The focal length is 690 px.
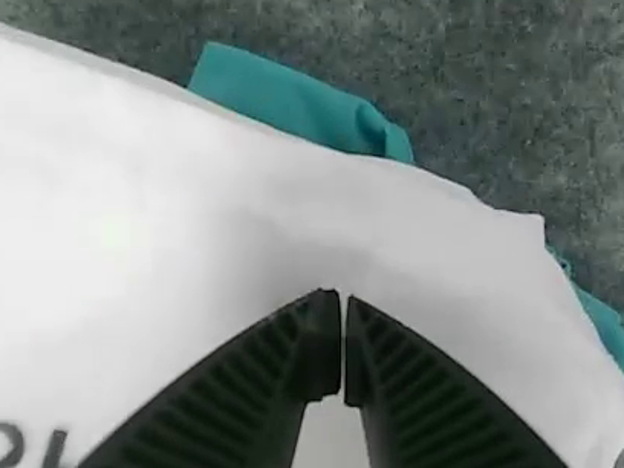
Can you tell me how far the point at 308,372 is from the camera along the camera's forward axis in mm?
119

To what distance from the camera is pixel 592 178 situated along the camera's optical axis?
0.183 m

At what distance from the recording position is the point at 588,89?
18.1cm

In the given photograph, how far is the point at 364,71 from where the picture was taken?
0.569 feet

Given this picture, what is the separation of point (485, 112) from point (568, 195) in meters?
0.033

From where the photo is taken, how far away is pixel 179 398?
0.102 meters

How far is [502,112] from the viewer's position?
179 millimetres

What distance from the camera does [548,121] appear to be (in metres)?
0.180

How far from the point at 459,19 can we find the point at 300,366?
0.348 feet

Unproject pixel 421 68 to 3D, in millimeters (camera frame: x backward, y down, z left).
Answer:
(-175, -43, -28)

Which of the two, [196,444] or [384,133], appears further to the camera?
[384,133]

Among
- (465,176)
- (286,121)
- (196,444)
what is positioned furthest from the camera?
(465,176)

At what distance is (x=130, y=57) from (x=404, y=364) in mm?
102

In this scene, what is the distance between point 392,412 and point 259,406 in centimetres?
1.9

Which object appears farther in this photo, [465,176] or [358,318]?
[465,176]

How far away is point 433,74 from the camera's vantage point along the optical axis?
0.576ft

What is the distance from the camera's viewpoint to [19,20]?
163 mm

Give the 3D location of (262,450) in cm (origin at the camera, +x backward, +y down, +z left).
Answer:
(-9.6, 2.9, 0.6)

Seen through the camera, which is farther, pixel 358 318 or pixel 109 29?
pixel 109 29

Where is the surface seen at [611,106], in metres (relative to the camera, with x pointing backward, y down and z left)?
(-0.182, -0.035, -0.082)

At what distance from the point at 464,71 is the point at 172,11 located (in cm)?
7.4

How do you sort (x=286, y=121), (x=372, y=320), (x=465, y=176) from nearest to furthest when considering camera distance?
(x=372, y=320) < (x=286, y=121) < (x=465, y=176)
